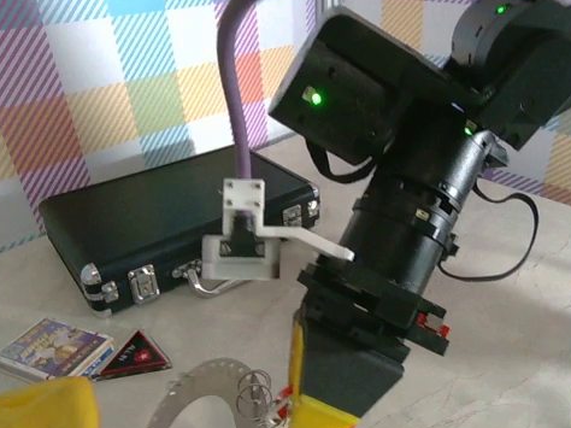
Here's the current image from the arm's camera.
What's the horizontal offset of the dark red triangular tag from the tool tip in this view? 179 mm left
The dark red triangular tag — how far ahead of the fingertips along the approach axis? Approx. 277 mm
